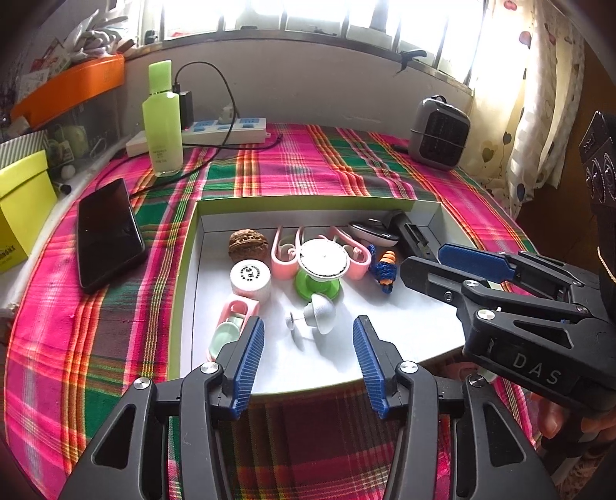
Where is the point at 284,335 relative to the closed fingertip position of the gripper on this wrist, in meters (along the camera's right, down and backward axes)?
(-0.015, 0.013, -0.016)

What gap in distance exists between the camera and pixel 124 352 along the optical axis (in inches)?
4.64

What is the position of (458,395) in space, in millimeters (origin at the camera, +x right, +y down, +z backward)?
(53, 47, -61)

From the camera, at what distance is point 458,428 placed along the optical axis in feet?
0.17

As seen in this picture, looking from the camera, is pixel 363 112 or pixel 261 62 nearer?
pixel 261 62

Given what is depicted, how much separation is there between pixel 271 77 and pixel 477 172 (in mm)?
651

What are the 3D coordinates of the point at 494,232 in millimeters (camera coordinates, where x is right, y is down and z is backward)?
(284, -45, -280)

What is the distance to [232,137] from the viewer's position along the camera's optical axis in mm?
327

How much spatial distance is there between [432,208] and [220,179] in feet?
0.81

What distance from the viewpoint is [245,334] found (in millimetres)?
99

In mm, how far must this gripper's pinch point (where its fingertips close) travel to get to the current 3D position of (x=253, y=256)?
65

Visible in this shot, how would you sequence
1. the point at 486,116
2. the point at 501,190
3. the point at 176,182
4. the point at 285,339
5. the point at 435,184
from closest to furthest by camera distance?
the point at 285,339 < the point at 176,182 < the point at 435,184 < the point at 486,116 < the point at 501,190

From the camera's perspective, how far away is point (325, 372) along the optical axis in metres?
0.13

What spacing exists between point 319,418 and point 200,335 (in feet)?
0.29

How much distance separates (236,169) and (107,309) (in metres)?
0.21

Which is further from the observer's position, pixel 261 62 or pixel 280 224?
pixel 261 62

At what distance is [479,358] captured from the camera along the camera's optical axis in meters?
0.07

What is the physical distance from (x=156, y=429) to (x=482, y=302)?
131 mm

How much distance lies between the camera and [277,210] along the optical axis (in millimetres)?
194

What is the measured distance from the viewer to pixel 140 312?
14.0cm

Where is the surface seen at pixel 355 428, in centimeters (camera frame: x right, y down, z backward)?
(2.8, 9.8, -11.3)

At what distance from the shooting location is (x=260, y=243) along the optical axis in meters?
0.17

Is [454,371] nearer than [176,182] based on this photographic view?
Yes

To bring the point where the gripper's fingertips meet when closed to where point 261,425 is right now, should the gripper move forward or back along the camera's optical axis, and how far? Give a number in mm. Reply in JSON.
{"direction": "back", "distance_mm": 22}

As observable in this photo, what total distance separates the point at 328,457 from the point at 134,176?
1.252ft

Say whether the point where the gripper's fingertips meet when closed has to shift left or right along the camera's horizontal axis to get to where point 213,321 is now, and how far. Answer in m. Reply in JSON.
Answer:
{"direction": "left", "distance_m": 0.063}

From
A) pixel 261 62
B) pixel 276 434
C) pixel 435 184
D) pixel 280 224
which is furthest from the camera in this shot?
pixel 261 62
